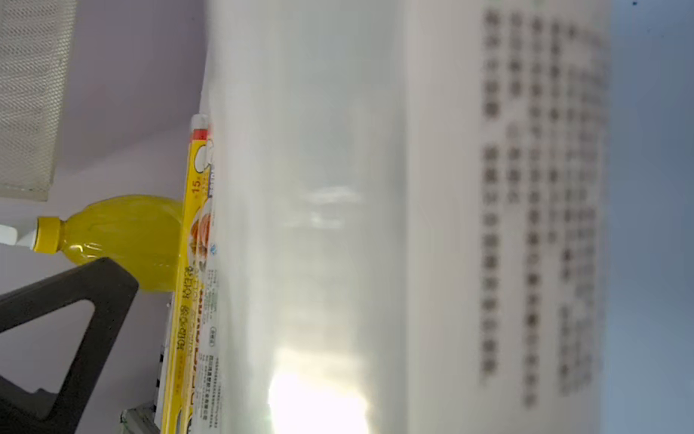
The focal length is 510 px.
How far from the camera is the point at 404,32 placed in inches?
2.09

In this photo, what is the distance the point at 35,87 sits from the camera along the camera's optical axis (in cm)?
47.4

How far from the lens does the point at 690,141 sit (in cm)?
18.2

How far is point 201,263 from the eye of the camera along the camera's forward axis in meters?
0.441

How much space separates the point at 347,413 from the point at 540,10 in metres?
0.048

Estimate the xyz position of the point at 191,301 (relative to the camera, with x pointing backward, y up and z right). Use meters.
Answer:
(-0.457, -0.069, -0.130)

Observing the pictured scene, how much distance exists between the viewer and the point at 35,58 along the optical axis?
0.473 m

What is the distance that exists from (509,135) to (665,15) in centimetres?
19.1

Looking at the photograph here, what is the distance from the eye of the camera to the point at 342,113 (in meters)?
0.055

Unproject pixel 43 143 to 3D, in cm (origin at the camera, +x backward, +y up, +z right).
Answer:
(-48.8, 5.8, -26.2)

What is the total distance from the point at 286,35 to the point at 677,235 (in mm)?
185

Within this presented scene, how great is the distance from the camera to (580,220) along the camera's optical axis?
60mm

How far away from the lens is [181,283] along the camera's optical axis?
1.566 feet

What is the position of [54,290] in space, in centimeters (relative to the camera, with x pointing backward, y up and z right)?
(-20.0, -2.6, -10.5)

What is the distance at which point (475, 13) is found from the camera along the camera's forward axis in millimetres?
54
